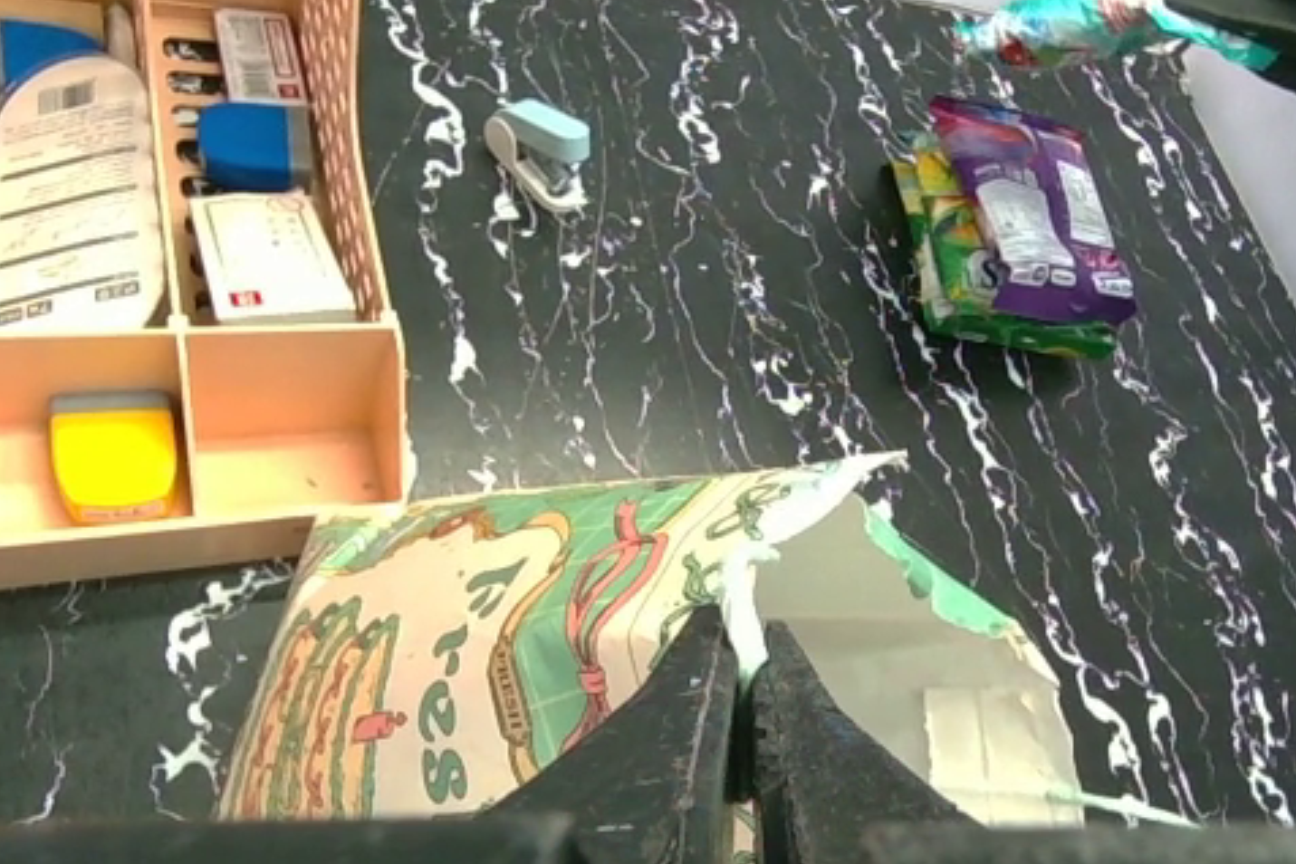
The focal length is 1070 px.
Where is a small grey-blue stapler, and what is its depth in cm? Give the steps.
Pixel: (539, 148)
Opposite edges: (501, 104), (583, 187)
Size in pixels = √((583 - 501)² + (187 - 104)²) = 117 px
Actual size ≈ 6.6 cm
Depth = focal length · actual size / size in pixels = 1070 · 6.6 / 117 = 60.4 cm
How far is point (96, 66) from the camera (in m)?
0.484
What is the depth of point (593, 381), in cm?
58.1
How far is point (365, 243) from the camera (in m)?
0.472
